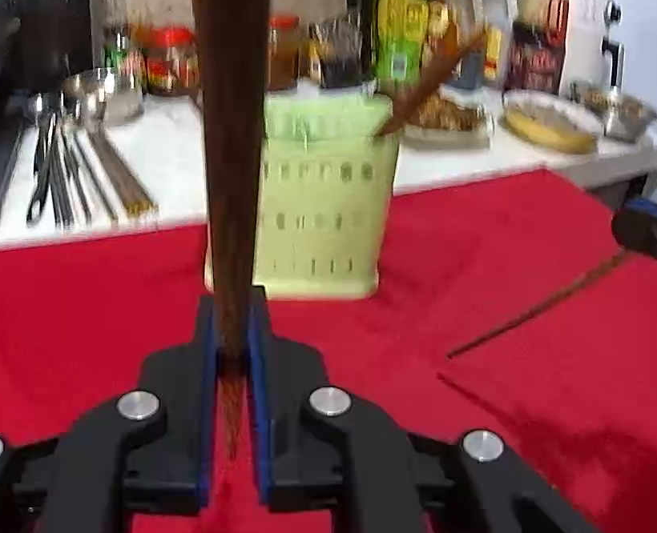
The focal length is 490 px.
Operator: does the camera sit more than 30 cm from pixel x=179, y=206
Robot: yes
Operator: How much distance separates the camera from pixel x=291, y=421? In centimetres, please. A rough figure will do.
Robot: I'd estimate 8 cm.
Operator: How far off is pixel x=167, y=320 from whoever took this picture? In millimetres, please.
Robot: About 351 mm.
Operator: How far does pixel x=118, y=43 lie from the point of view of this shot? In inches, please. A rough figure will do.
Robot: It's 26 in away.
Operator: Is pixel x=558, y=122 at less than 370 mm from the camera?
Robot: no
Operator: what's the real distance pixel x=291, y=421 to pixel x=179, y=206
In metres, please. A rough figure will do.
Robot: roughly 0.43 m
